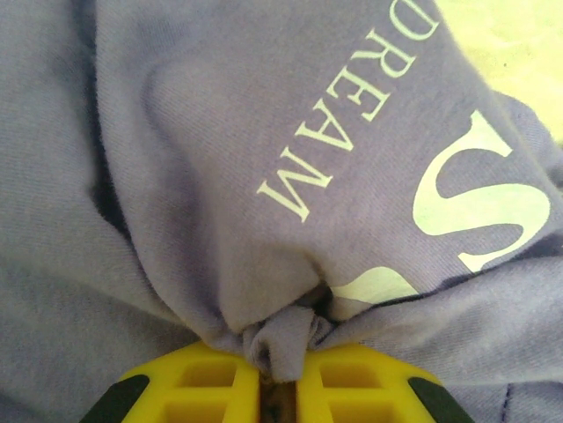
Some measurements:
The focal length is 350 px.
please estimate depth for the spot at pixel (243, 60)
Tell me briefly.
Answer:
7.6 centimetres from the camera.
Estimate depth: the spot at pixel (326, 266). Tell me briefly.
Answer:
It's about 7.6 centimetres away.
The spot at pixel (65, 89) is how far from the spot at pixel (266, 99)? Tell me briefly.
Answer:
~5.3 centimetres
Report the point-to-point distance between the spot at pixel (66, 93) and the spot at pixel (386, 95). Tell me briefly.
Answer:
Roughly 7.8 centimetres in a straight line.
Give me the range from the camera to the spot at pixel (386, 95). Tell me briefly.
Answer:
Approximately 7.4 centimetres.
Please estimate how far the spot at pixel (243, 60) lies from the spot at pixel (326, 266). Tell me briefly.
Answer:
It comes to 4.9 centimetres.
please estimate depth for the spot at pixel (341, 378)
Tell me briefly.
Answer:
Maybe 7.2 centimetres.
